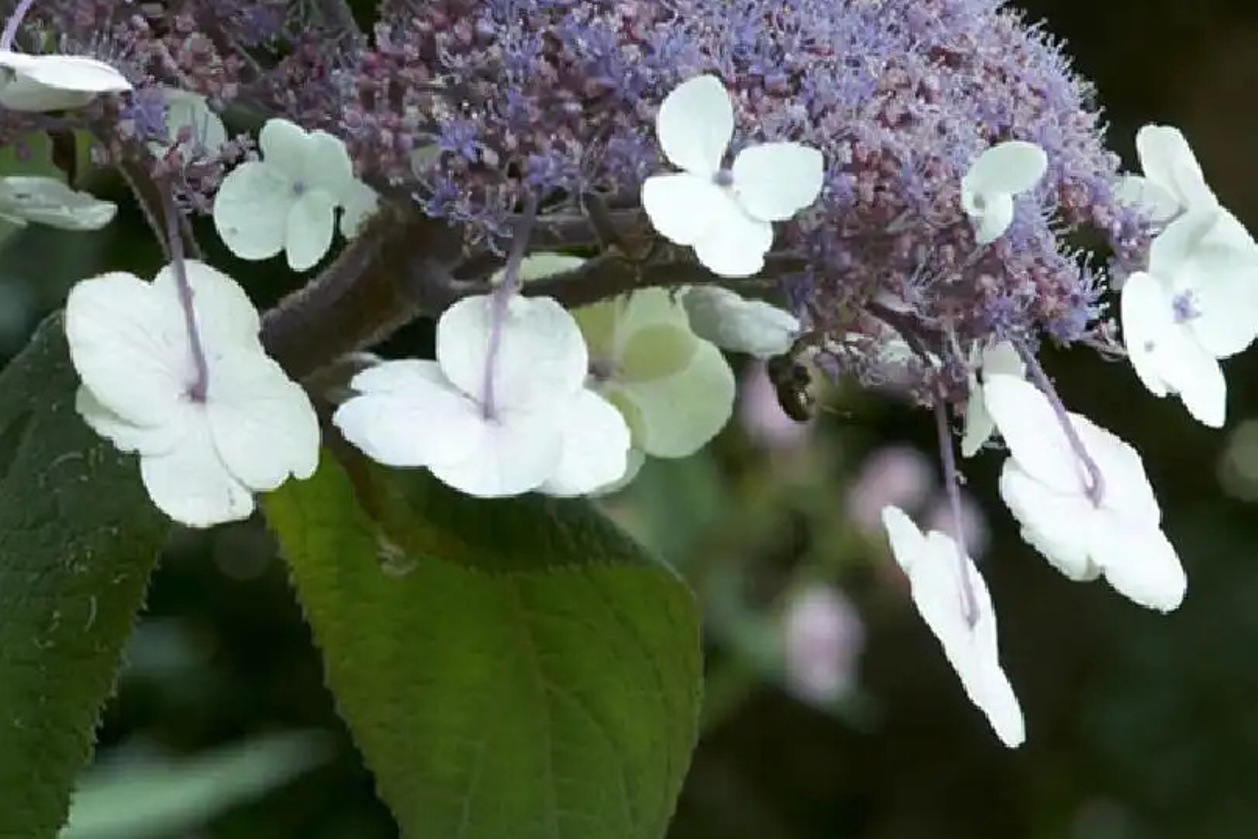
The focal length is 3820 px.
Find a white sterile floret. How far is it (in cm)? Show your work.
Position in the image: (493, 404)
Opposite edges: (349, 398), (621, 414)
Size in the image = sqrt((621 - 349)^2 + (414 - 398)^2) = 272 px
True size: about 2.8 cm
Distance from the camera = focal length * true size / size in the image = 3820 * 2.8 / 272 = 39.3 cm
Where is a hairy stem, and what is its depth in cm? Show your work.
Position in the image: (360, 293)
Opposite edges: (278, 361), (445, 223)
Size in the image = sqrt((445 - 278)^2 + (361 - 223)^2) = 217 px
True size: about 2.5 cm
Distance from the camera = focal length * true size / size in the image = 3820 * 2.5 / 217 = 44.0 cm
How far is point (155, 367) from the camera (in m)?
0.401
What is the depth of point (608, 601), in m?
0.477
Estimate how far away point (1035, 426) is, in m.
0.417
